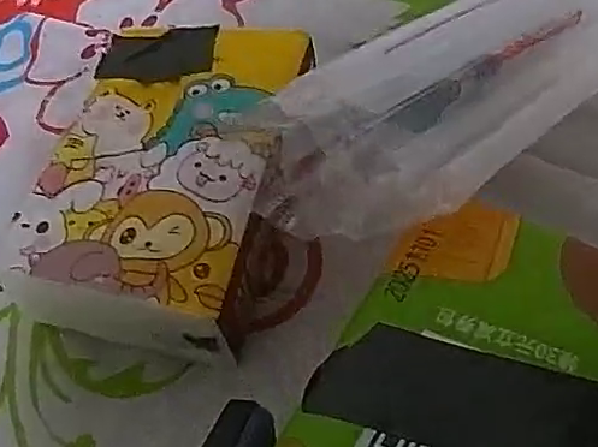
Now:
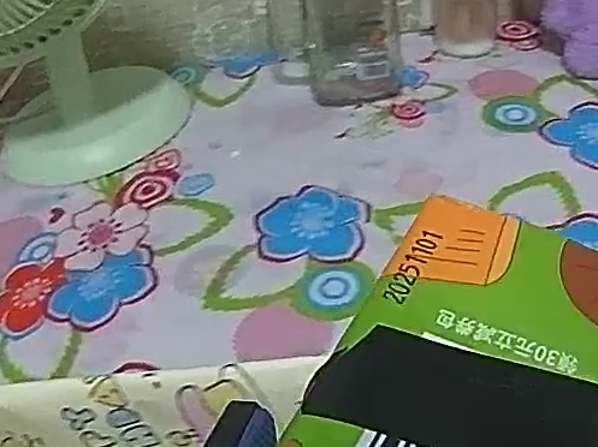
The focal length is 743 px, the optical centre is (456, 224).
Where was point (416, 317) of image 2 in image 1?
moved
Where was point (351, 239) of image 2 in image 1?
out of view
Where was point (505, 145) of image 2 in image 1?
out of view
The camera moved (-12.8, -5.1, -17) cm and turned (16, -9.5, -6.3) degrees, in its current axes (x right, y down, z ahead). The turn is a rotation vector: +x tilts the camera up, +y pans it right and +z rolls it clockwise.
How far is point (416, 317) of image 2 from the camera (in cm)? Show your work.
Same point in image 1: it moved, so can't triangulate
Depth ≈ 11.3 cm
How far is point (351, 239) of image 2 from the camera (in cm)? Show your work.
Same point in image 1: out of view, so can't triangulate
Depth ≈ 44.7 cm
